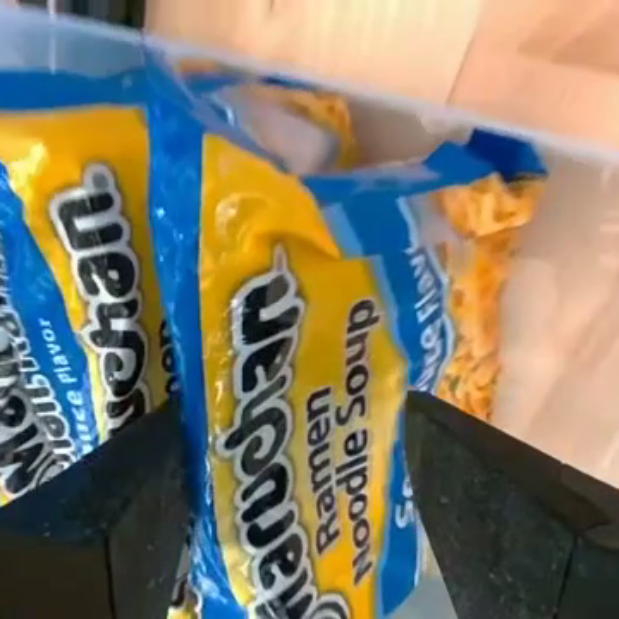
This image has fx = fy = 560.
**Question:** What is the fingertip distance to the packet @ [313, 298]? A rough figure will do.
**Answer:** about 3 centimetres

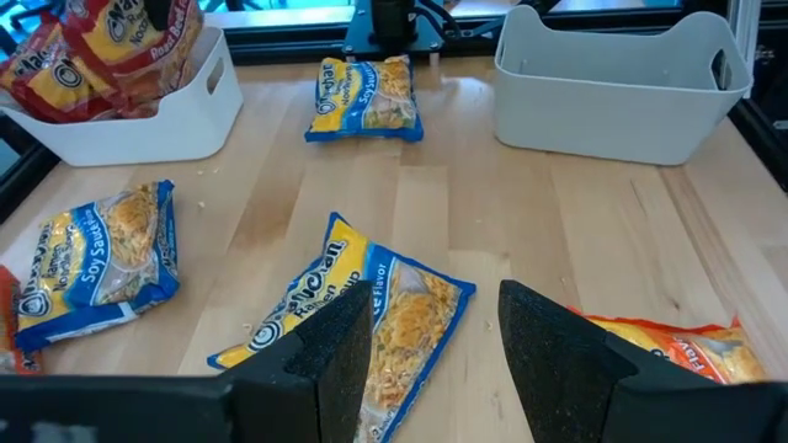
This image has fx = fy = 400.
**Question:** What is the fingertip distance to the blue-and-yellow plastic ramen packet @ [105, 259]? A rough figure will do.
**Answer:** about 32 centimetres

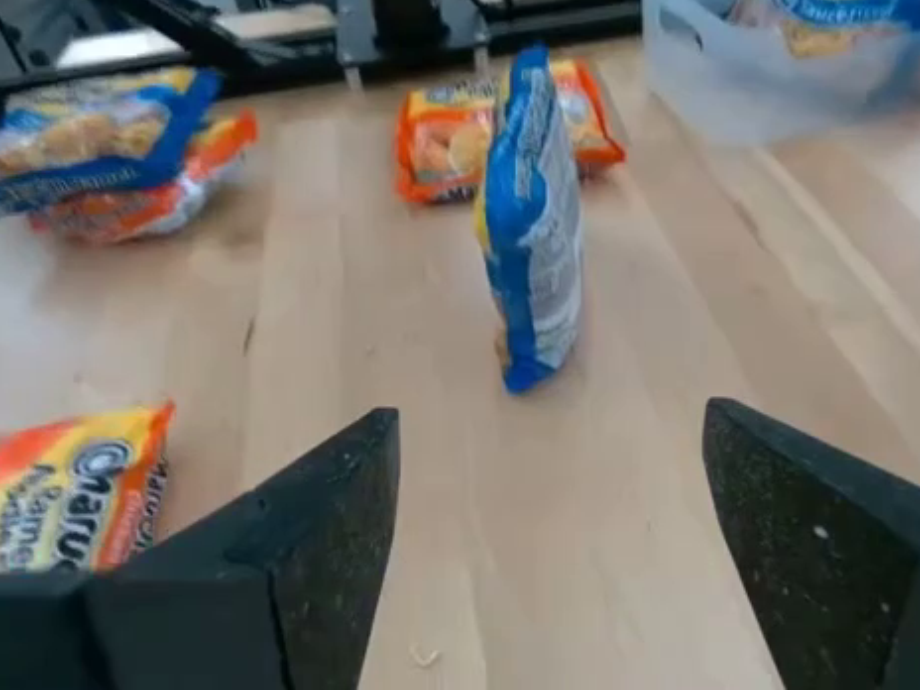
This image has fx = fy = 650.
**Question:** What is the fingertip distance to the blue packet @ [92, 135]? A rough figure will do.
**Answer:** about 37 centimetres

